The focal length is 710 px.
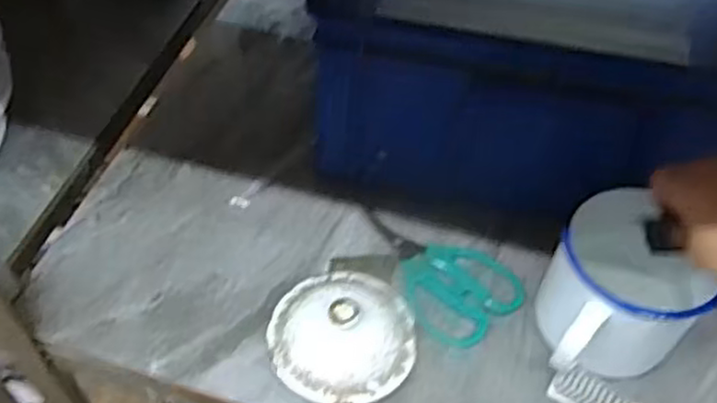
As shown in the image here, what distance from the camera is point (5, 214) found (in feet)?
1.89

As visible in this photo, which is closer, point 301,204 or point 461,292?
point 461,292

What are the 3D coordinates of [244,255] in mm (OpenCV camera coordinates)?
(-90, 43, 553)

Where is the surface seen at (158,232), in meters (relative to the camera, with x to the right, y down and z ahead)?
(-0.161, 0.025, 0.565)

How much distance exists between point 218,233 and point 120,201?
0.09 meters

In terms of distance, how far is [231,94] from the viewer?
69.5cm

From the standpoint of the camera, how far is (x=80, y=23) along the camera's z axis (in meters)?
0.74

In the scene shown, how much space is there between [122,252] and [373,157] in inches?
8.38

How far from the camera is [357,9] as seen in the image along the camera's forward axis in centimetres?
52.3

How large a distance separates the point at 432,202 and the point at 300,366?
187 mm

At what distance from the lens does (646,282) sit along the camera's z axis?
519mm

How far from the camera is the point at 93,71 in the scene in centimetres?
70.8

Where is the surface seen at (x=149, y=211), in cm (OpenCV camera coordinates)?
(-17.2, 0.9, 57.8)

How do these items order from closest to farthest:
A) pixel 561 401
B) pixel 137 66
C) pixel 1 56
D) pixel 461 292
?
pixel 561 401
pixel 461 292
pixel 1 56
pixel 137 66

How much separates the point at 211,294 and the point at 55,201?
0.579 ft

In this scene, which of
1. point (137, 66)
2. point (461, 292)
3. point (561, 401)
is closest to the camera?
point (561, 401)

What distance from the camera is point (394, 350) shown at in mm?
481

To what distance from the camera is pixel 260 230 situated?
573 millimetres

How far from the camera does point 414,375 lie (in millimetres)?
498

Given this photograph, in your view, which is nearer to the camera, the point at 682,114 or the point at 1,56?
the point at 682,114

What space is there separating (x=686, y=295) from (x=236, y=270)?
32.8 cm

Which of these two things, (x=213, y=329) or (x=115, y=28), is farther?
(x=115, y=28)

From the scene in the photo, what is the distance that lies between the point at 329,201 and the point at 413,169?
77 mm
